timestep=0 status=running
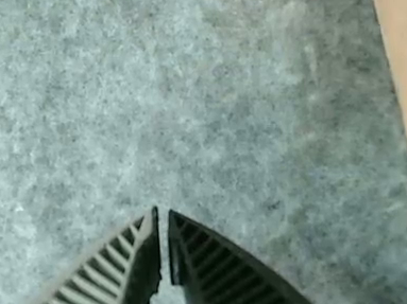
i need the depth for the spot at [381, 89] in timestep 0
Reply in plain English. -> I'd say 5.3 inches.
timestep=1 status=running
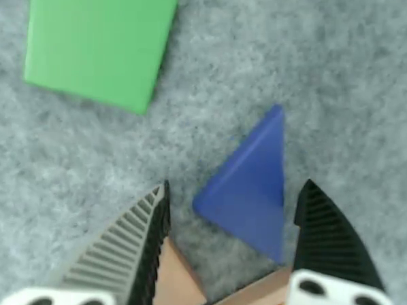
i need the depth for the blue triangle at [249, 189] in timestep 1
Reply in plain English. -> It's roughly 4.8 inches from the lens.
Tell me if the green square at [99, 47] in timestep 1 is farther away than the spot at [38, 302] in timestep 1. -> yes
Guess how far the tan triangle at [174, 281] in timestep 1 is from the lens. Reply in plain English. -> That's 5.1 inches.
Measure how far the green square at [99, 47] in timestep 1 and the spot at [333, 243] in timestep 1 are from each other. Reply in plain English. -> Close to 3.5 inches.
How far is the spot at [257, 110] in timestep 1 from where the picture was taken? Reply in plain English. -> It's about 4.5 inches away.
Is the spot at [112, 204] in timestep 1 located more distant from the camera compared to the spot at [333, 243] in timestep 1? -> yes
